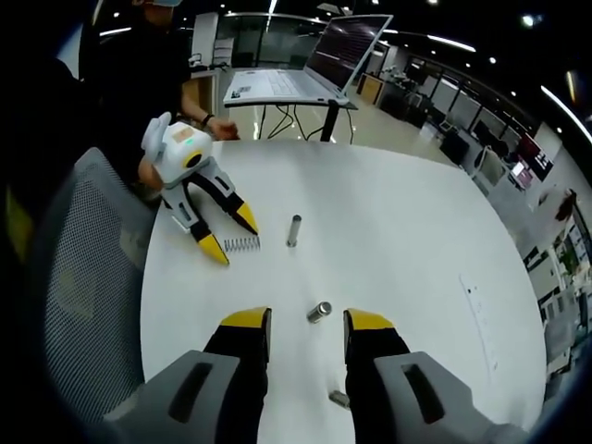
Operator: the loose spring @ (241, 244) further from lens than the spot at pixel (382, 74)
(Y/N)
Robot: N
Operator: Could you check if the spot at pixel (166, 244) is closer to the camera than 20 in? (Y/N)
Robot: Y
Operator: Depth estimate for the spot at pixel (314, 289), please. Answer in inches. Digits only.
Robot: 10.1
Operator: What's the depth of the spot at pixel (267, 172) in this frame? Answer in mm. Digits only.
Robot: 390
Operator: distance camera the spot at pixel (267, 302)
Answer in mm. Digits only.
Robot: 235
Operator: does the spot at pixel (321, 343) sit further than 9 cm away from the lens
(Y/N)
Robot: Y
